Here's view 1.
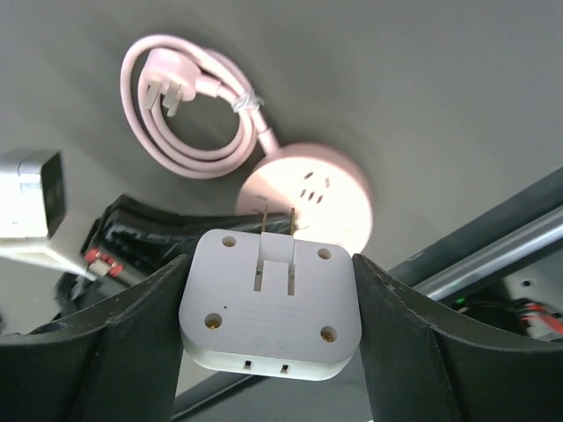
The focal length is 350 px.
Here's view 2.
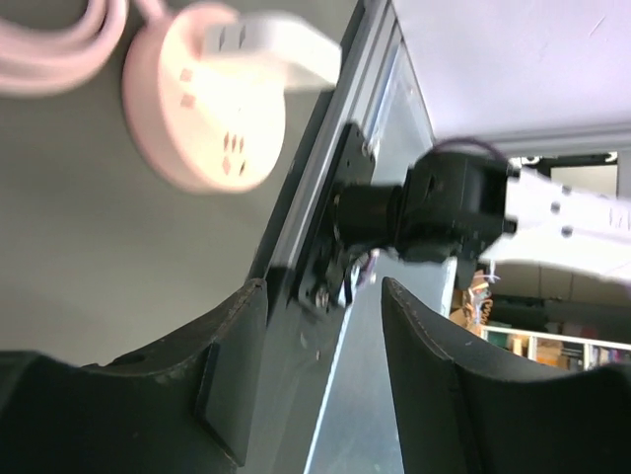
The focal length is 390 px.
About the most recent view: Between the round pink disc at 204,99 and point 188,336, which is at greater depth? It would be the round pink disc at 204,99.
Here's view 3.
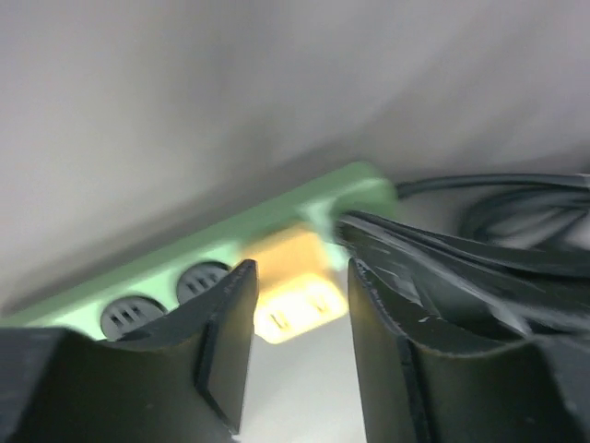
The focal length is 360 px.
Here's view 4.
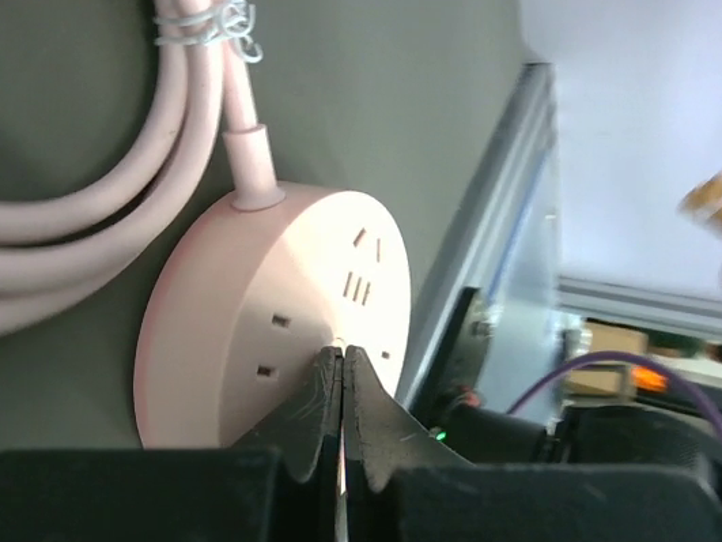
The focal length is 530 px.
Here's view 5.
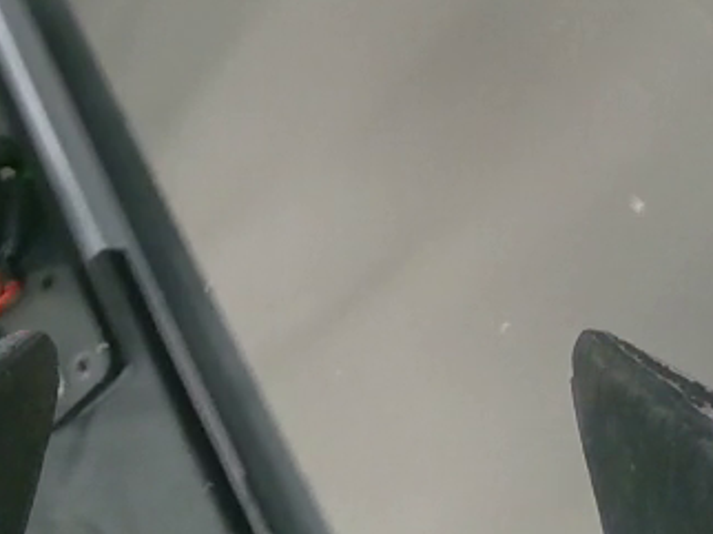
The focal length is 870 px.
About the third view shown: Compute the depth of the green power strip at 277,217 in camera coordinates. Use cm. Somewhere near 19.0 centimetres.
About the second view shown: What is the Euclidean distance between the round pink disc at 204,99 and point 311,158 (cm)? ~17.7 centimetres
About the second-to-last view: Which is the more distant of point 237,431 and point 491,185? Point 491,185 is further away.
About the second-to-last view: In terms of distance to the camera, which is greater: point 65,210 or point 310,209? Point 310,209 is the more distant one.
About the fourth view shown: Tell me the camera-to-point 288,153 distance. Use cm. 16.9 centimetres from the camera.
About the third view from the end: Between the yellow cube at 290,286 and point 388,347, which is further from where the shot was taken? The yellow cube at 290,286 is further.
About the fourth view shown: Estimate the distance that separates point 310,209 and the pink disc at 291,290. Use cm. Roughly 2.1 centimetres.
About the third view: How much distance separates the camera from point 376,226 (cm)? Roughly 17.6 centimetres.
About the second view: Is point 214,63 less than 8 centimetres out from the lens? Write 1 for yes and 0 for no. 0
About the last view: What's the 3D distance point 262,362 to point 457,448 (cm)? The distance is about 7.9 centimetres.
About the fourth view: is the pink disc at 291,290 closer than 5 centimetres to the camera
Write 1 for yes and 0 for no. 0
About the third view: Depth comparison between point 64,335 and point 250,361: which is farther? Point 250,361.
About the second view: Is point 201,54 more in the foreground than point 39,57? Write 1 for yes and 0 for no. 0
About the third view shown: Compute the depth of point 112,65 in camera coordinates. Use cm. 17.6 centimetres or so.
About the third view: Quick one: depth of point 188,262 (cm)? Depth: 19.0 centimetres.
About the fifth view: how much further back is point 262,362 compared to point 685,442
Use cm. Roughly 20.1 centimetres farther from the camera.
